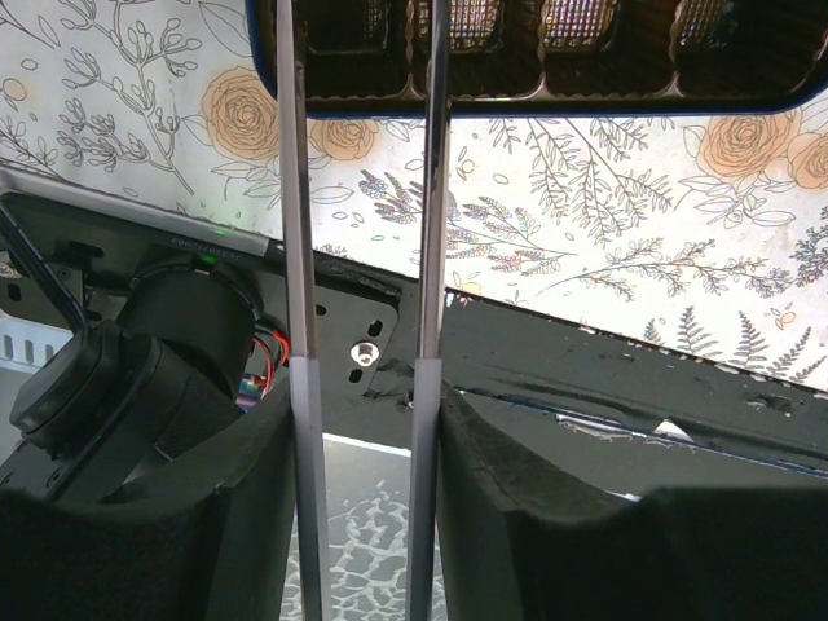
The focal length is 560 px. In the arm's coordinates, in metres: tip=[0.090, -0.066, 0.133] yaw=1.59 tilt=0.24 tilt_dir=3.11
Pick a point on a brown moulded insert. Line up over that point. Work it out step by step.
Brown moulded insert: pixel (607, 35)
Where the gripper would land: (367, 189)
Gap right in the picture ≈ 0.092 m
Gap up in the picture ≈ 0.066 m
Picture right, in the arm's axes = (cos(yaw), sin(yaw)) = (cos(1.59), sin(1.59)) = (-0.019, 1.000)
Picture up, in the arm's axes = (-sin(yaw), cos(yaw)) = (-1.000, -0.019)
Move = gap right × picture right + gap up × picture up = 0.092 × (-0.019, 1.000) + 0.066 × (-1.000, -0.019) = (-0.068, 0.091) m
Target = tip + move = (0.090, -0.066) + (-0.068, 0.091) = (0.022, 0.025) m
Distance to move = √((-0.068)² + 0.091²) = 0.114 m
Already lined up (within 0.02 m)? 0.114 ≥ 0.02, so no
